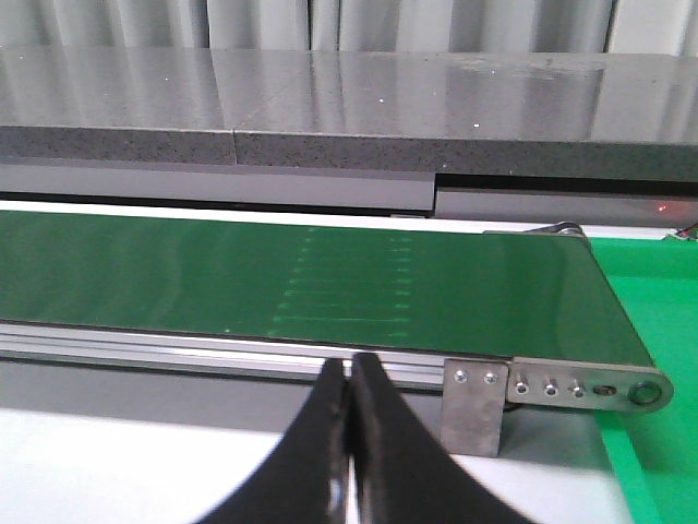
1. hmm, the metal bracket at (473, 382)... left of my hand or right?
Hmm, right.
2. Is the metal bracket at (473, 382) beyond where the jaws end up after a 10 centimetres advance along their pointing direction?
Yes.
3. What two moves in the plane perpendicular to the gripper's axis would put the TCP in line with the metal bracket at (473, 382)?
Move the gripper 6.6 centimetres right and 10.1 centimetres down.
